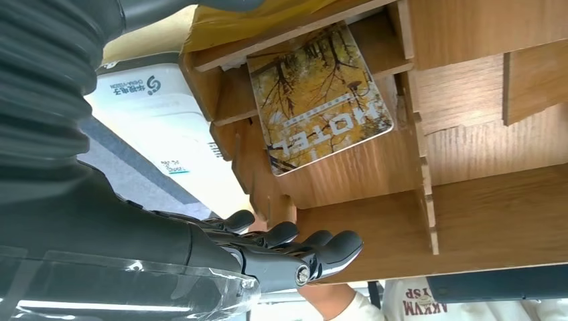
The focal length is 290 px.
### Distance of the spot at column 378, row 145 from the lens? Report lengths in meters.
around 0.204m

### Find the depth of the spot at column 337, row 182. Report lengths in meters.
around 0.231m

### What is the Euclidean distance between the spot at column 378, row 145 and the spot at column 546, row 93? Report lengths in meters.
around 0.095m

